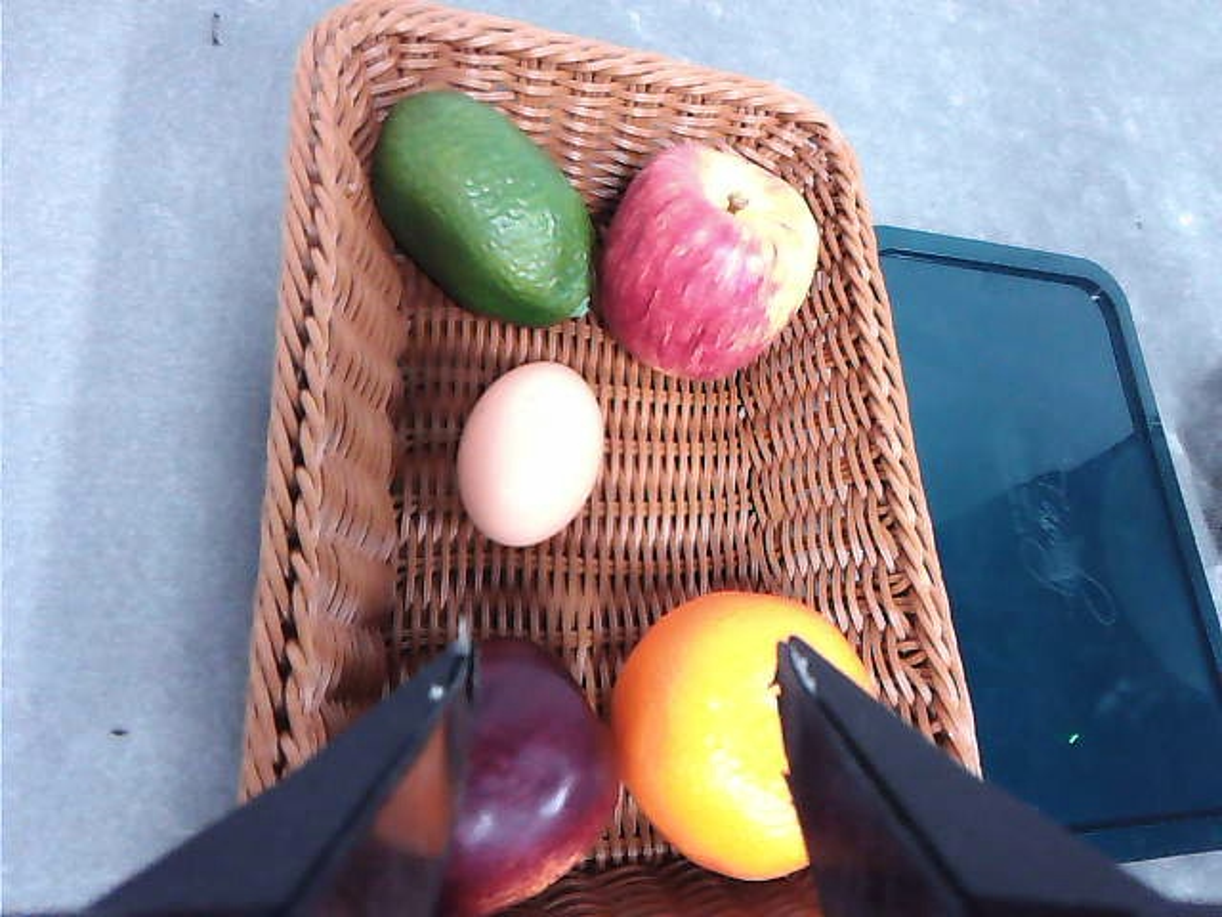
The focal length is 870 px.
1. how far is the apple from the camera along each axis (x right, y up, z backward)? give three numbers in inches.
(0.9, 2.4, -10.6)
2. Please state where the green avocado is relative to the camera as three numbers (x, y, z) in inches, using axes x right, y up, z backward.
(-1.9, 3.0, -10.6)
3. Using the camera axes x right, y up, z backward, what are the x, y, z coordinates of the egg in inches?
(-1.2, 0.0, -10.1)
